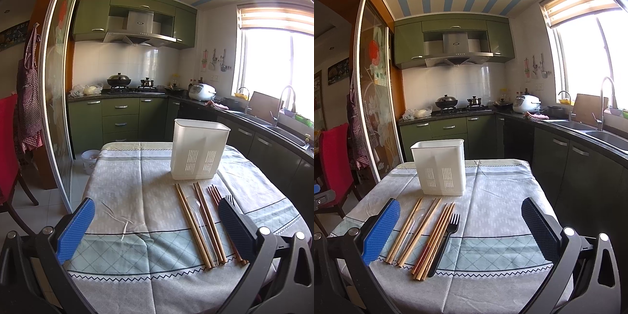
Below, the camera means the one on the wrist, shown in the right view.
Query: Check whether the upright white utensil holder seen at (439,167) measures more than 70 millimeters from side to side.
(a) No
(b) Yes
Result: b
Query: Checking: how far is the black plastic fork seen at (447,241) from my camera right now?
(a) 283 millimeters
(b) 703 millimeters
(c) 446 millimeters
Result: a
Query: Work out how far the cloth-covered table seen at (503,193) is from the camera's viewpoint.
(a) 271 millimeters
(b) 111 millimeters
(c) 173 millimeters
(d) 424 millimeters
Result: d
